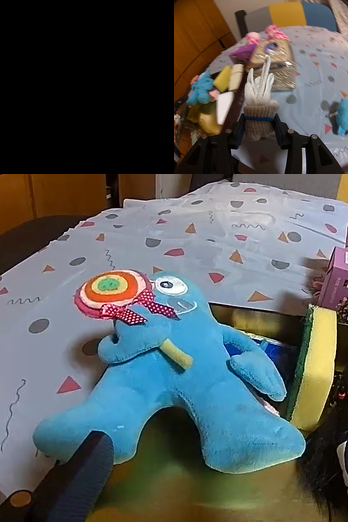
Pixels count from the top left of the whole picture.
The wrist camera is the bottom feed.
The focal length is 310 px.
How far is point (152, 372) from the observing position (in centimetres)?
20.5

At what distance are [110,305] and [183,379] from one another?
0.240 ft

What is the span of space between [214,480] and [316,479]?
3.30 inches

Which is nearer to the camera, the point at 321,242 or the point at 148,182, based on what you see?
the point at 321,242

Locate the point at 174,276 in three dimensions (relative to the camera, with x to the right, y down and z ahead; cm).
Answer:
(0.0, -6.5, 27.6)

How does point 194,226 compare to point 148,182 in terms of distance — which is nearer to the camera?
point 194,226

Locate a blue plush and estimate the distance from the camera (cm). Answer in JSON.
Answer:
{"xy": [176, 378], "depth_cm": 20.6}

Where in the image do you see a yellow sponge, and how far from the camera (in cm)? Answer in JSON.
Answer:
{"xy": [314, 368], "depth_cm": 21.6}

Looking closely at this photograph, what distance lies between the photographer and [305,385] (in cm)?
21.7

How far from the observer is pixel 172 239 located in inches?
21.92

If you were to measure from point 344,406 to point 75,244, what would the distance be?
0.562 meters

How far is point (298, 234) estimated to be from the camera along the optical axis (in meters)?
0.572

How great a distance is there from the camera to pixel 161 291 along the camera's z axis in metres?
0.245

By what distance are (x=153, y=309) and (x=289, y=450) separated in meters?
0.133

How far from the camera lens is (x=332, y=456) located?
0.212 m

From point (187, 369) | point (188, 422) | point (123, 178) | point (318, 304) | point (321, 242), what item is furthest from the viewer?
point (123, 178)

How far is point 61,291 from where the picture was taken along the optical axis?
1.495ft

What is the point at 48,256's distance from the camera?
0.562 meters

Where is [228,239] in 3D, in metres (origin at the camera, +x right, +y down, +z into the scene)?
(0.098, -0.203, 0.546)
